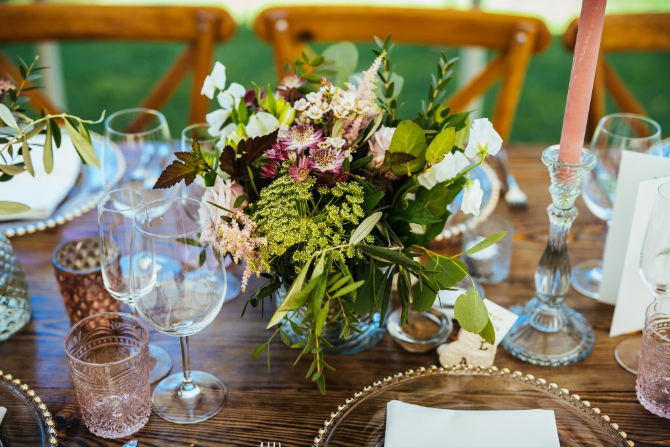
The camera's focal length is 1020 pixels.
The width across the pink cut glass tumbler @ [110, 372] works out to 6.6 centimetres.
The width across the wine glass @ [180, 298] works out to 7.8 centimetres.
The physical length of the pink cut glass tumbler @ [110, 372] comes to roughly 10.8 centimetres.
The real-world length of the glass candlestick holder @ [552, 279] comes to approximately 21.0 centimetres.
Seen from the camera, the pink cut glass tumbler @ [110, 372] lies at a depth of 86.1 centimetres.
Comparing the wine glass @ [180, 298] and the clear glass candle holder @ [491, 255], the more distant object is the clear glass candle holder.
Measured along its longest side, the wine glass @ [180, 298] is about 19.2 centimetres.
